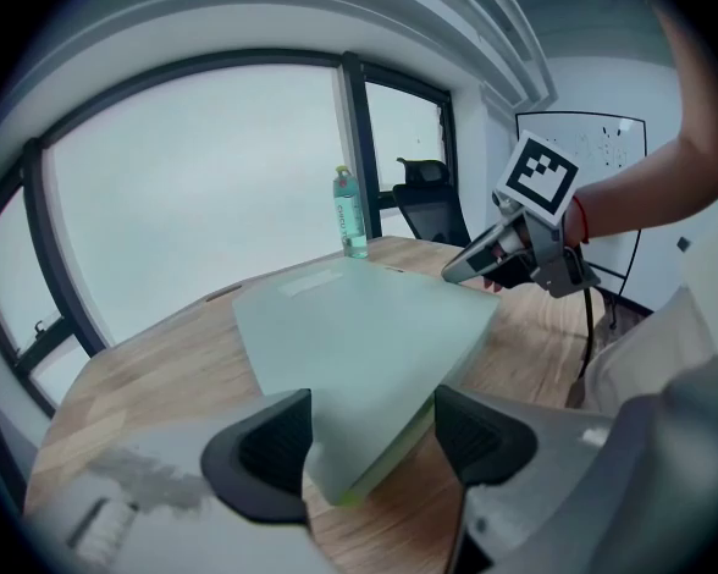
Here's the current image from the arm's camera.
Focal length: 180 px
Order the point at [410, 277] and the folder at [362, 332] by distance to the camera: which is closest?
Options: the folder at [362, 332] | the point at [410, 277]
the folder at [362, 332]
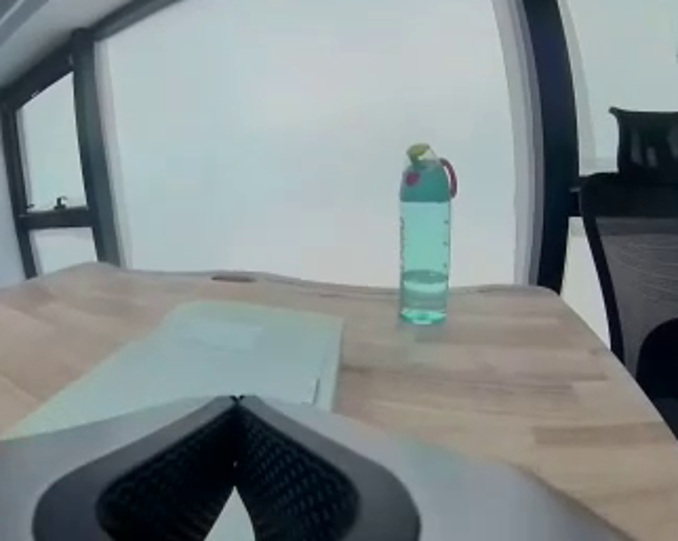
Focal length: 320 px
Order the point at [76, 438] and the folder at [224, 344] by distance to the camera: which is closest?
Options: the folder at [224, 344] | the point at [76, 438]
the point at [76, 438]
